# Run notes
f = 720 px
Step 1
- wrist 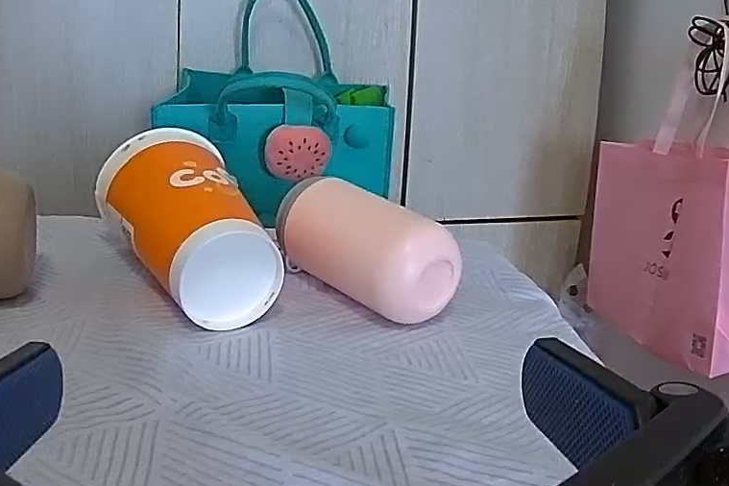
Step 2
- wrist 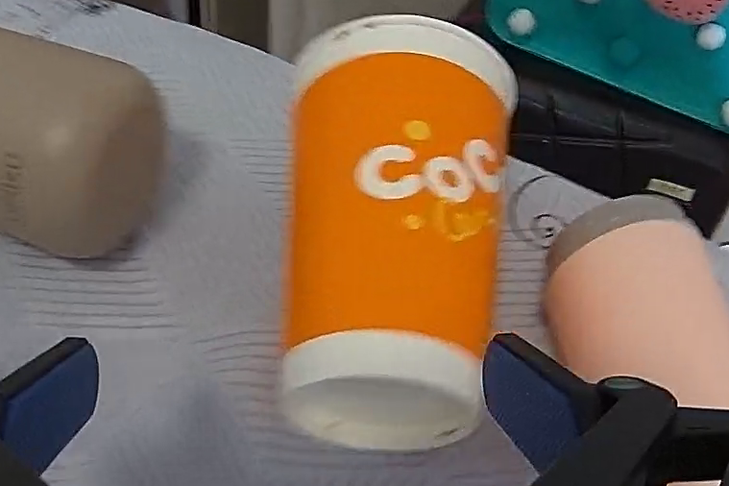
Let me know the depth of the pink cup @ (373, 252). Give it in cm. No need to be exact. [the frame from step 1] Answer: 38 centimeters.
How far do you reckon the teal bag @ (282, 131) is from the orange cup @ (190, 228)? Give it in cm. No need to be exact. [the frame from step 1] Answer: 49 centimeters.
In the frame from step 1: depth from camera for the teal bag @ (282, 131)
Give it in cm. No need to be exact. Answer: 84 centimeters.
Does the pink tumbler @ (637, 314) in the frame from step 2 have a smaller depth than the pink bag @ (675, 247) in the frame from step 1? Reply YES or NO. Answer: YES.
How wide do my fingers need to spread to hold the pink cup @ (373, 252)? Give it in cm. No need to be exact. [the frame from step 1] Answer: 6 centimeters.
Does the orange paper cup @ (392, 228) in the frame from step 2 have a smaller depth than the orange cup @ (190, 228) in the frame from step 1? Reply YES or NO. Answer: YES.
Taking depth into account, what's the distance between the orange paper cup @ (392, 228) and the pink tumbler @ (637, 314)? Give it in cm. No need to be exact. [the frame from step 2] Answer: 8 centimeters.
